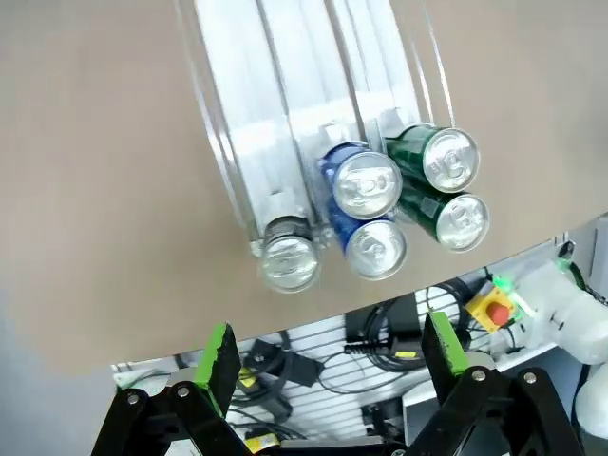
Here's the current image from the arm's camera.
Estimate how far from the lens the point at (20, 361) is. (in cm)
148.1 cm from the camera.
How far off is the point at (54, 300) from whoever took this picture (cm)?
Depth: 42.0 cm.
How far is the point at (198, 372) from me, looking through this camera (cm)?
I'd estimate 11.6 cm.
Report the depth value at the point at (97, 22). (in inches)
The point at (97, 22) sits about 12.2 in away.
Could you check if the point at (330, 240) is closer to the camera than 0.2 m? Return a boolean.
false
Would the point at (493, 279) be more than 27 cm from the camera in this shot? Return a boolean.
true
